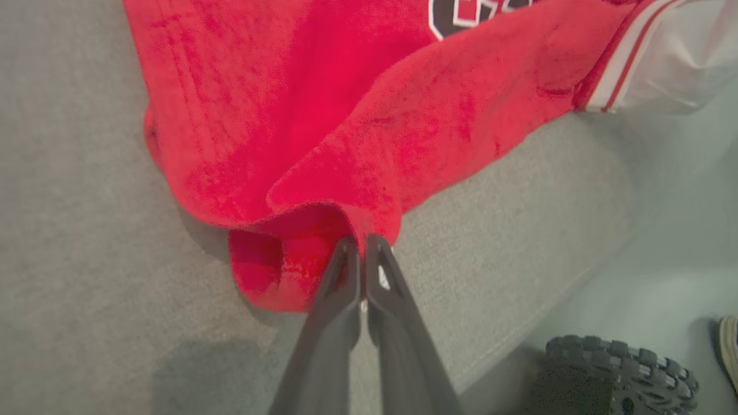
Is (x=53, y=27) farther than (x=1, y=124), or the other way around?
(x=53, y=27)

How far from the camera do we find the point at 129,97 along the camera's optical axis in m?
0.153

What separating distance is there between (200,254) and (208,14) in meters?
0.100

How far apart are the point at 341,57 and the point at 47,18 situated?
13.4 centimetres

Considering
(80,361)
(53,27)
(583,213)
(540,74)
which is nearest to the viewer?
(80,361)

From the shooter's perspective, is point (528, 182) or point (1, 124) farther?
point (528, 182)

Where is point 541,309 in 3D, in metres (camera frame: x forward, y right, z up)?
(0.225, 0.113, -0.067)

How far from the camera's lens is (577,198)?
10.43 inches

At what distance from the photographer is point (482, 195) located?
0.221m

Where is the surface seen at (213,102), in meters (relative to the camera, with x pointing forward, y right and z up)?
(0.142, -0.063, 0.043)

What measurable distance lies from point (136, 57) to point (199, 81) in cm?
4.7

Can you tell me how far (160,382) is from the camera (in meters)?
0.128

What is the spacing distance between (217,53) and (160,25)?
23mm

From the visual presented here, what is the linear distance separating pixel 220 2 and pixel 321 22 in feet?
0.147

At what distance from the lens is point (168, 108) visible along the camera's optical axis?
0.136 meters

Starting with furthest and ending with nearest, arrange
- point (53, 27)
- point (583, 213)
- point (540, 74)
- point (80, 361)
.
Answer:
point (583, 213), point (540, 74), point (53, 27), point (80, 361)

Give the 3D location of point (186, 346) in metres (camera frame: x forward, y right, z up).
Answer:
(0.135, -0.072, -0.055)

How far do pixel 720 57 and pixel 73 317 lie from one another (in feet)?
1.088

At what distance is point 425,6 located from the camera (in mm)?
189

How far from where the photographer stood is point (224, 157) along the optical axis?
5.55 inches

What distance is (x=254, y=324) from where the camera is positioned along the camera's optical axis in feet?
0.485

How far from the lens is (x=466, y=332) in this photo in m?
0.195
